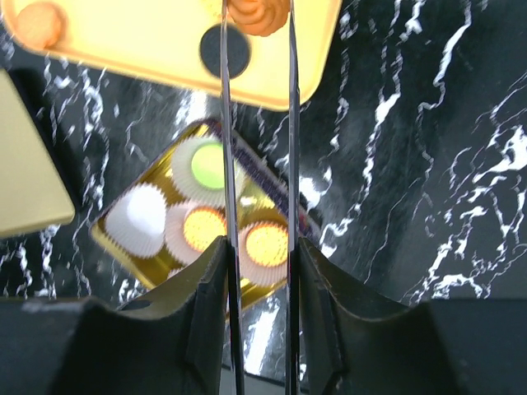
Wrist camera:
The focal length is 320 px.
right of the claw: the orange tray at pixel (146, 40)? (yes/no) -> No
Tell me if the orange cookie at pixel (39, 24) is further right than the fingers. (yes/no) -> No
fingertips to the orange cookie at pixel (39, 24), forward component along the gripper's pointing direction only? I need it in cm. Roughly is fine. Use a full sentence. -> Counting only the direction the gripper points, the orange cookie at pixel (39, 24) is ahead of the jaw tips by 23 cm.
How much approach distance remains between the fingertips and the orange tray at pixel (146, 40)? I need it in cm. Roughly is fine. Use a full sentence. -> The along-axis distance from the fingertips to the orange tray at pixel (146, 40) works out to 23 cm.
